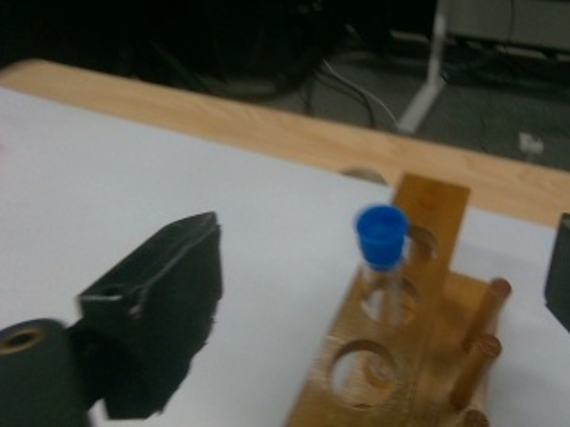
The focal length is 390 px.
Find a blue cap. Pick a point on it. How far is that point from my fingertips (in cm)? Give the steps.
Where the fingertips would meet: pixel (374, 234), depth: about 11.2 cm
Blue cap: pixel (379, 222), depth: about 12.3 cm
Forward = object depth - fingertip depth = 12.3 - 11.2 = 1.1 cm
Right of the fingertips: about 0.2 cm
Down from the fingertips: about -0.3 cm
Distance = sqrt(forward^2 + right^2 + down^2) = sqrt(1.1^2 + 0.2^2 + (-0.3)^2) = 1.2 cm
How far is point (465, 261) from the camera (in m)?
0.264
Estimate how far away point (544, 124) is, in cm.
146.7
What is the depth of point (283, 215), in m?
0.300
